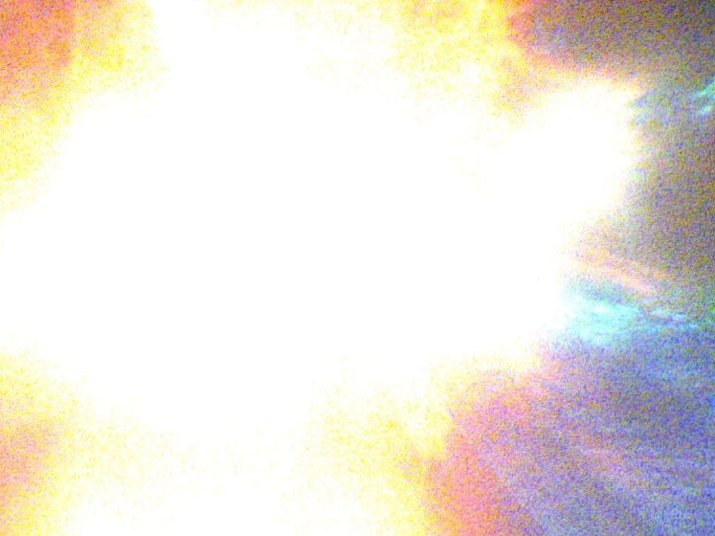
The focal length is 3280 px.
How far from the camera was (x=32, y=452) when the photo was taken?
56.7 ft

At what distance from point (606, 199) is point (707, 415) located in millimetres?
27753

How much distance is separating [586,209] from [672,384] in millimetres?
24564

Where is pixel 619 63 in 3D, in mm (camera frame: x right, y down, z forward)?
(3717, -2872, 46577)

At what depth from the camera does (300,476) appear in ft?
57.7

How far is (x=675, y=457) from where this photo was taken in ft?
53.5

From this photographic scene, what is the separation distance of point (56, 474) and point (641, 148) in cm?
2995

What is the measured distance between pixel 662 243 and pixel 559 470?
98.2ft

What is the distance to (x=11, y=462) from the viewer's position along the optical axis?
1735 centimetres

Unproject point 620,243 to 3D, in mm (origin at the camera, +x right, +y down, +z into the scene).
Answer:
(3732, -349, 46662)

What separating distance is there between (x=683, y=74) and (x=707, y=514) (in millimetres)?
32782

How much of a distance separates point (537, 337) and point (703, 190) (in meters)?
3.13

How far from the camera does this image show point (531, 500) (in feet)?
50.9

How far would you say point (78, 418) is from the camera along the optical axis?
1749 centimetres

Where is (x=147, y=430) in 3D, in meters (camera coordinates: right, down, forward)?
(-1.13, 0.87, 17.60)

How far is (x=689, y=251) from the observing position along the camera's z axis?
130ft

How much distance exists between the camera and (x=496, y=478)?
1686 centimetres

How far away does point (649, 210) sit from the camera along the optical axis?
46623 millimetres
